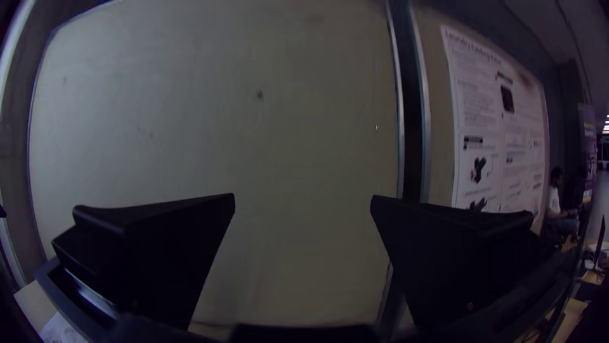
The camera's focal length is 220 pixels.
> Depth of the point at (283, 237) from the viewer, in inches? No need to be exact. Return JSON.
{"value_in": 20}
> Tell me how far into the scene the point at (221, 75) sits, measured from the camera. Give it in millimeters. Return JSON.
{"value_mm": 502}
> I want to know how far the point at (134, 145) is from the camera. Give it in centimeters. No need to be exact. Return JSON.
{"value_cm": 46}
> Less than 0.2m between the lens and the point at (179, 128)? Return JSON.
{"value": false}
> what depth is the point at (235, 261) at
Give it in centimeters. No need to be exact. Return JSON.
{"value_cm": 48}
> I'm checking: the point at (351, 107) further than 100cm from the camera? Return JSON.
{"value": false}
